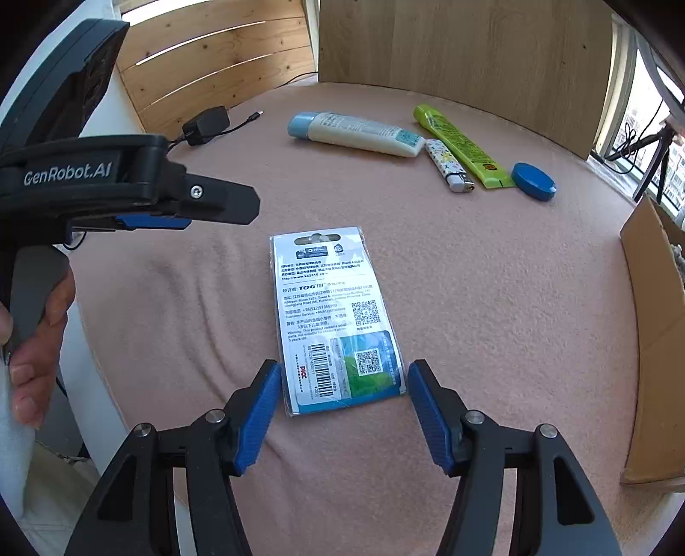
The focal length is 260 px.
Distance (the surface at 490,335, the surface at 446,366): 1.3 inches
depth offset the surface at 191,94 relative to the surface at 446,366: 7.3 inches
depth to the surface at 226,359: 5.2 inches
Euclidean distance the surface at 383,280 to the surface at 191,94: 19.1 inches
